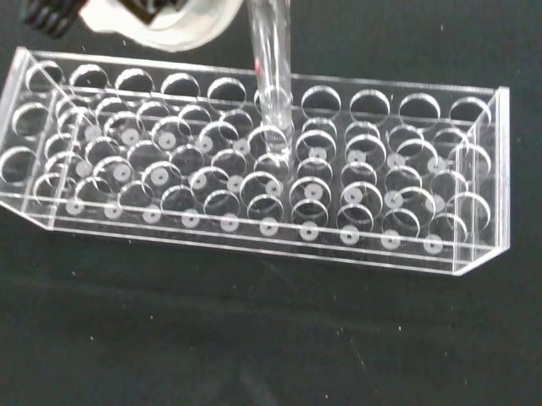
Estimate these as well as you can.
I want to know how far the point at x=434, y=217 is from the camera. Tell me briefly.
Looks like 30.6 centimetres.

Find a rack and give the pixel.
x=253, y=168

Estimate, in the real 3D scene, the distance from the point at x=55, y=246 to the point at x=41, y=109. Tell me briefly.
Roughly 8.1 centimetres.

